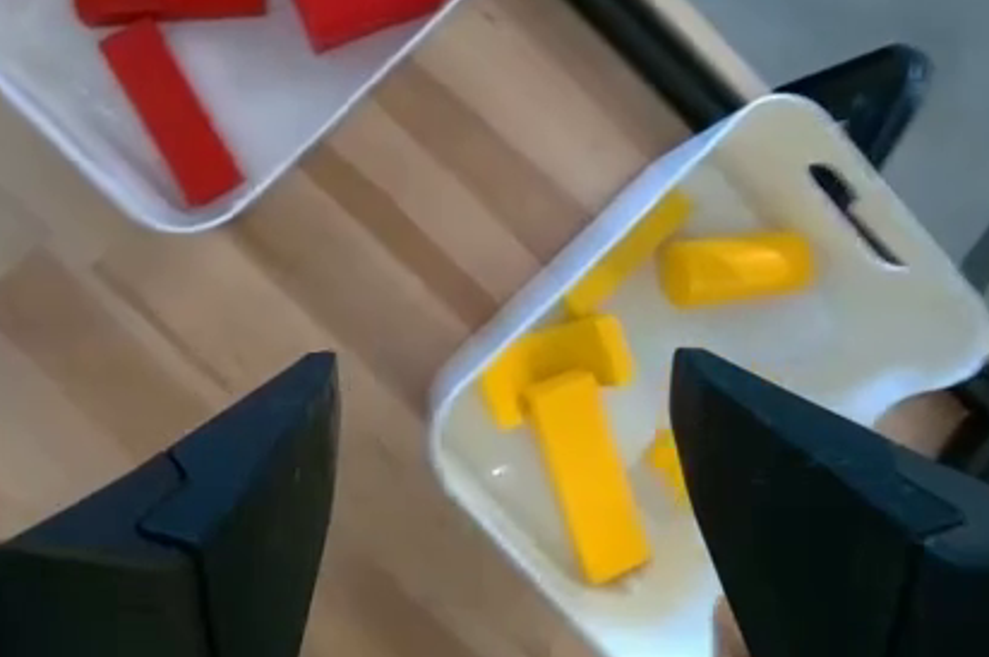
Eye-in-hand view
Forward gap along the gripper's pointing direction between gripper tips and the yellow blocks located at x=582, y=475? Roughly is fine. 19 cm.
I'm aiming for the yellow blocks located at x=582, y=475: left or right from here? Right.
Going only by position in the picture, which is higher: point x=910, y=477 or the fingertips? The fingertips.
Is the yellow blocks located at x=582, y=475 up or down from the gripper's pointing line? Down.
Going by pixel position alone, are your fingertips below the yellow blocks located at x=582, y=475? No.
